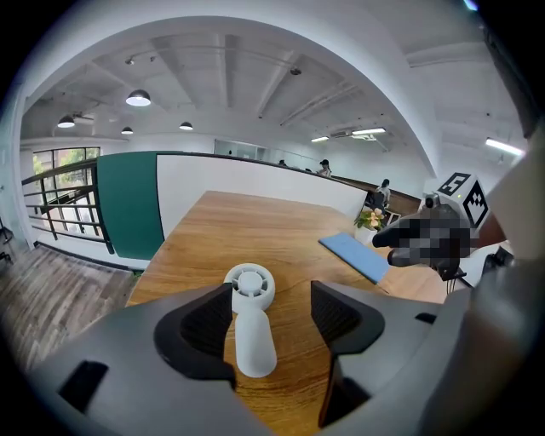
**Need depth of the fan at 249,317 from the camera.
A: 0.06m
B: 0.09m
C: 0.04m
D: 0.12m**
D

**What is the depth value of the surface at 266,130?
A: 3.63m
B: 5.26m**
B

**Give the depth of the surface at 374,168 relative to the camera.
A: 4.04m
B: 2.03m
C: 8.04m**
A

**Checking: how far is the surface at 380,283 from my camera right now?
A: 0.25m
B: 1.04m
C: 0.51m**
A

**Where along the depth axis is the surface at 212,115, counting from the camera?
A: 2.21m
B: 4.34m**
B

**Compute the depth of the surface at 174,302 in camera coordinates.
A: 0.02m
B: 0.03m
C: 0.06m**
C

